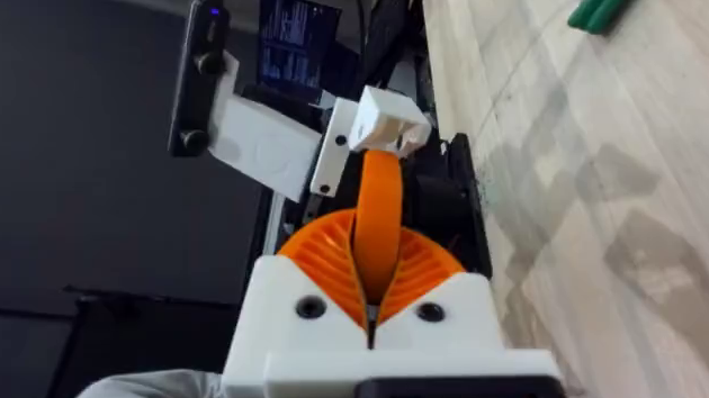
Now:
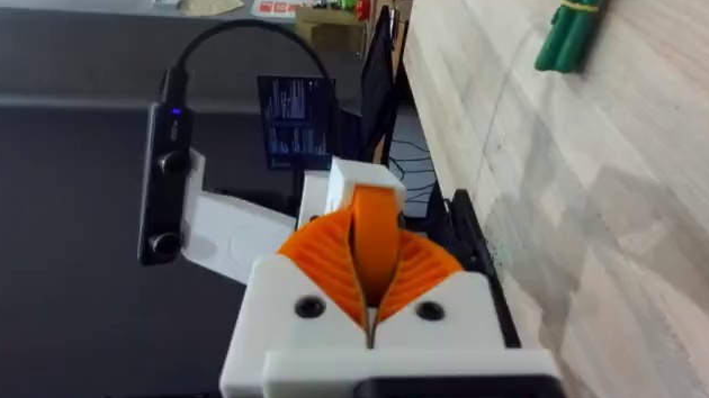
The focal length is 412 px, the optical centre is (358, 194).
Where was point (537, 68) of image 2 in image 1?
[569, 24]
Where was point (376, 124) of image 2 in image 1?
[380, 63]
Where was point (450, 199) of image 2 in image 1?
[449, 141]
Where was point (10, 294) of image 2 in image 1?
out of view
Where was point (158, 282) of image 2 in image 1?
[128, 185]
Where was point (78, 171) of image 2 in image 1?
[53, 55]
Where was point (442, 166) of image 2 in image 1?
[445, 110]
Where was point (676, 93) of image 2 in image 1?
[688, 64]
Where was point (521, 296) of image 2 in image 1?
[499, 233]
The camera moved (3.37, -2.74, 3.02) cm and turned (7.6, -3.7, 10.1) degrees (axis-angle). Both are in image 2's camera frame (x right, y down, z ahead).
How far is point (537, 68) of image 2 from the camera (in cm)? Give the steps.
Match in image 1: (569, 24)
Lens distortion: small
With the camera's turn undone = (569, 24) rotated by (-7.6, 3.7, -10.1) degrees = (564, 45)
Shift in x = 564 - 537 = 27 px
Pixels from centre = 564 - 358 = 206 px
Depth = (focal length · move right - pixels from centre · move ahead) / shift = (412 · 3.37 - 206 · 3.02) / 27 = (1388.44 - 622.12) / 27 = 766.32 / 27 = 28.4 cm
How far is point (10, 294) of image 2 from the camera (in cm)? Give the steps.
Match in image 1: out of view, so can't triangulate
Estimated depth ≈ 217.6 cm
